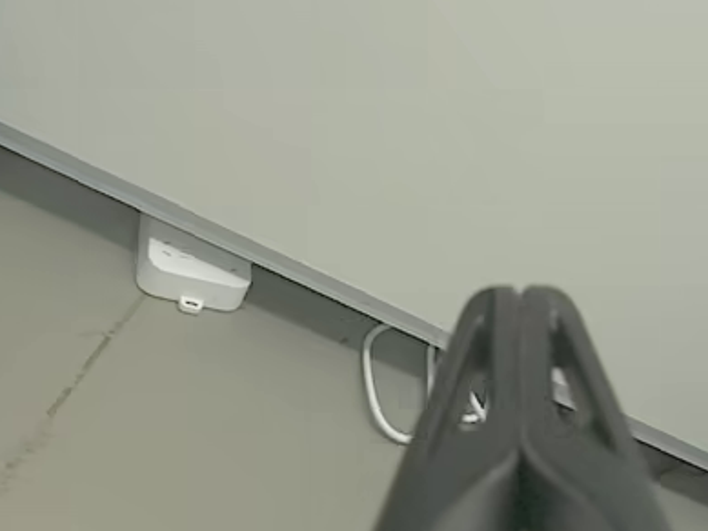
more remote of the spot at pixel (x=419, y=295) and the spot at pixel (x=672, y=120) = spot at pixel (x=419, y=295)
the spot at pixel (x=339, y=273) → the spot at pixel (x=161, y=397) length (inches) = 6.9
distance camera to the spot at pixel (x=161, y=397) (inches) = 29.2
